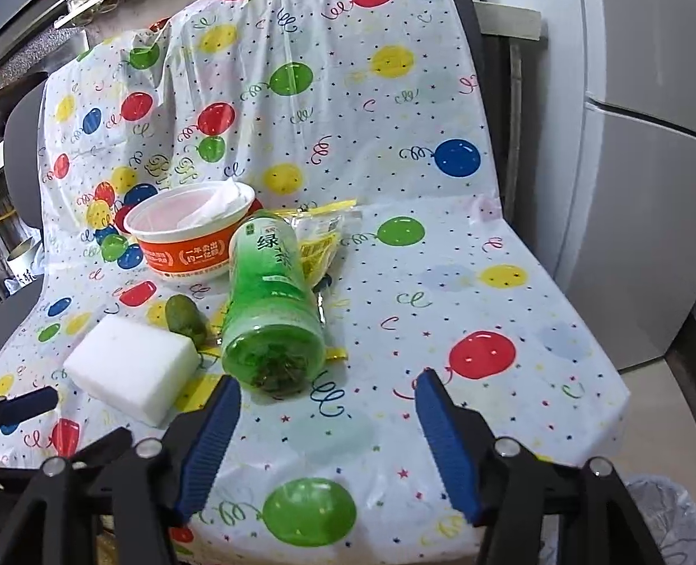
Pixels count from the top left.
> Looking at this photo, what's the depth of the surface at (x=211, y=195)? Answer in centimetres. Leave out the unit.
39.6
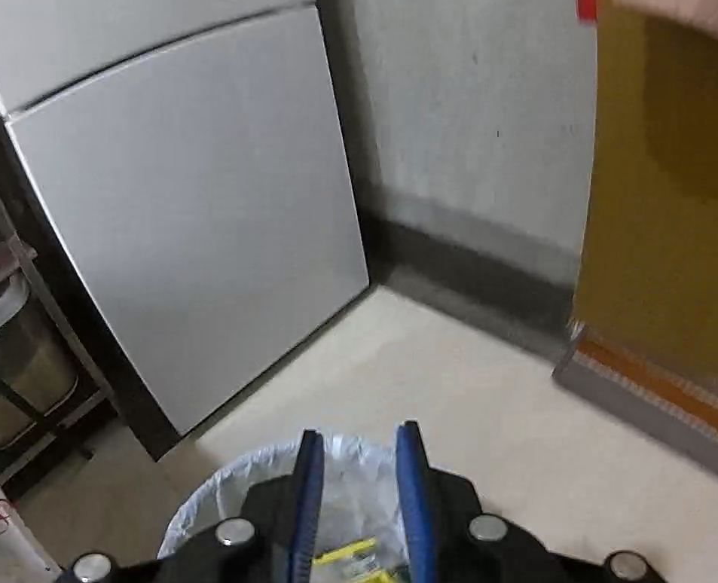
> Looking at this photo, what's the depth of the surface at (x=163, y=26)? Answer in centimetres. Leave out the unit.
49.8
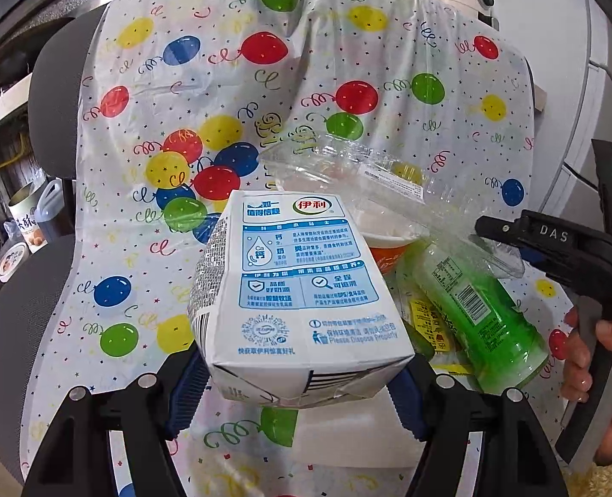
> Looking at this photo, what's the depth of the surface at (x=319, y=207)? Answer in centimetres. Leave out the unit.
13.1
